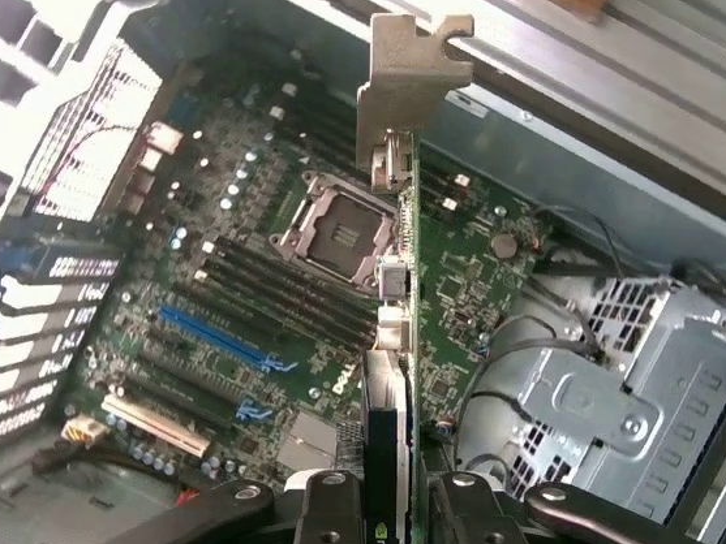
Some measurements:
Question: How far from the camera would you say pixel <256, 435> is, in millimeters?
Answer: 400 mm

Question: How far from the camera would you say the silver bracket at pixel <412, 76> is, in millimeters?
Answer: 119 mm

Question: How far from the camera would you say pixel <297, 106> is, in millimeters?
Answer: 397 mm

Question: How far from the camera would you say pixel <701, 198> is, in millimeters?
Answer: 258 mm

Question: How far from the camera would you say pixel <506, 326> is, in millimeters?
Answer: 409 mm

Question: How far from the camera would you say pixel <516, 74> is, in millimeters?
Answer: 427 mm

